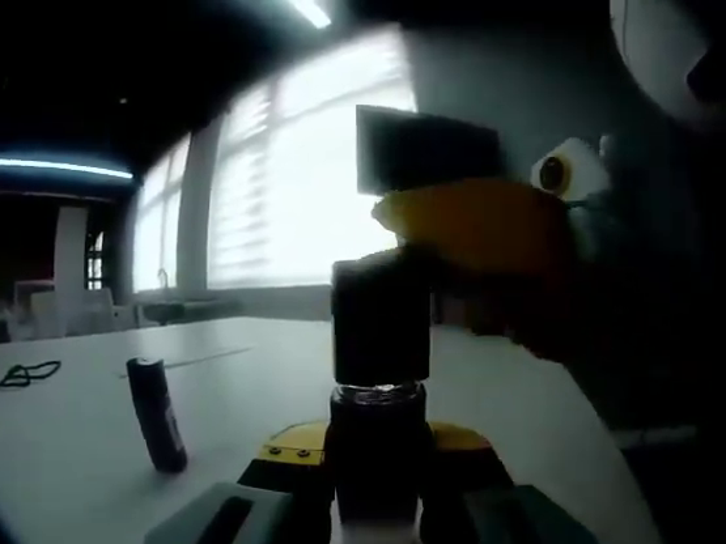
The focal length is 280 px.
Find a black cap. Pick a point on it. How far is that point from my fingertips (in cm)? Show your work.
Where the fingertips would meet: at (358, 412), depth ≈ 12.4 cm
Black cap: at (380, 290), depth ≈ 8.8 cm
Forward = object depth - fingertip depth = 8.8 - 12.4 = -3.6 cm
Right of the fingertips ≈ 0.8 cm
Down from the fingertips ≈ -5.5 cm
Total distance = sqrt(forward^2 + right^2 + down^2) = sqrt((-3.6)^2 + 0.8^2 + (-5.5)^2) = 6.6 cm
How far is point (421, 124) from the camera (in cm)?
89.5
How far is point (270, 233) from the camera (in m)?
1.691
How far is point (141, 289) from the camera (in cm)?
276.8
